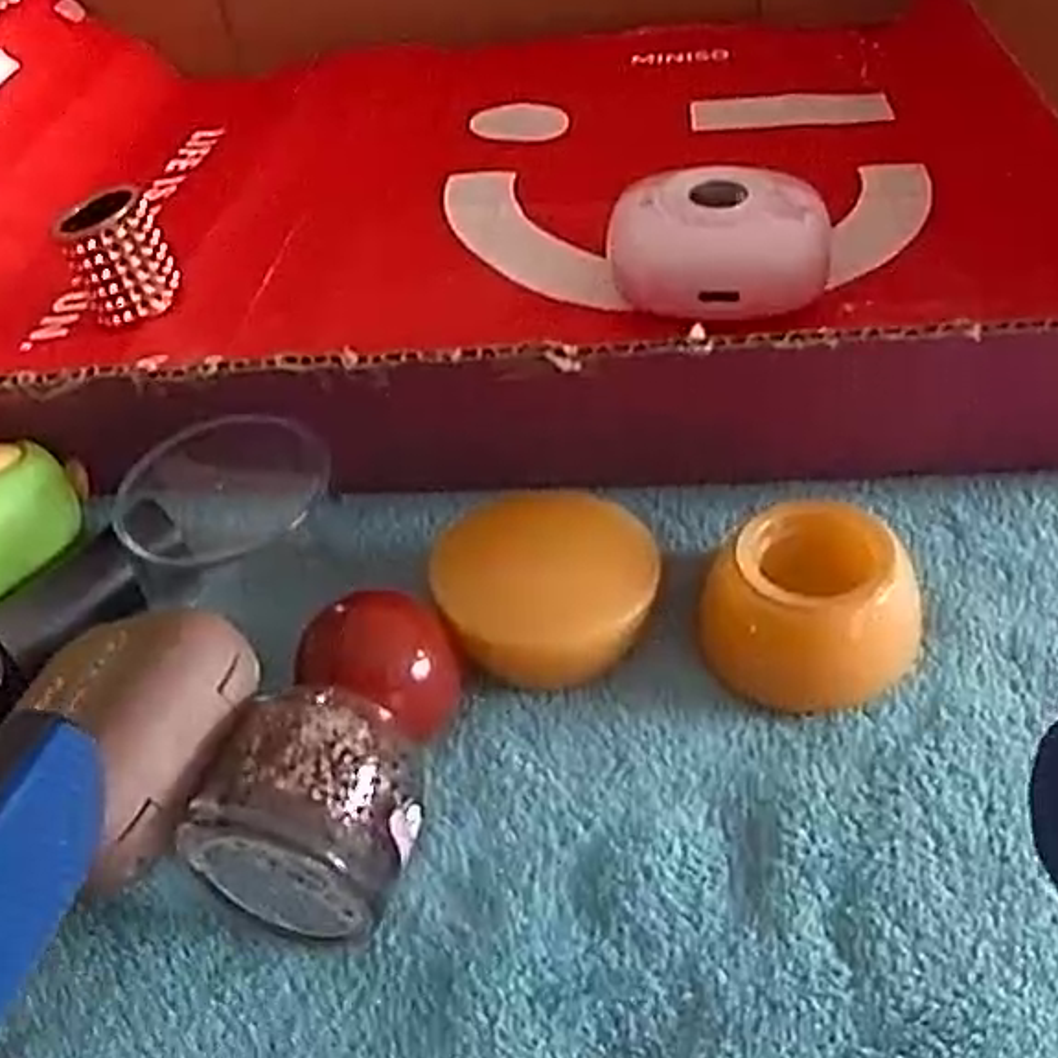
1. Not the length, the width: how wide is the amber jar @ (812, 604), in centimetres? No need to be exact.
4
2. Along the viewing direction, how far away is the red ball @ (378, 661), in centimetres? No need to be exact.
16
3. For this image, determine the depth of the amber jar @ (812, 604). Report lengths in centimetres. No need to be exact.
17
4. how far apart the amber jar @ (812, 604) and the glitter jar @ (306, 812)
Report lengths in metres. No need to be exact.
0.08
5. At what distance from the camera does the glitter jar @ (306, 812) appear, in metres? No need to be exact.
0.14
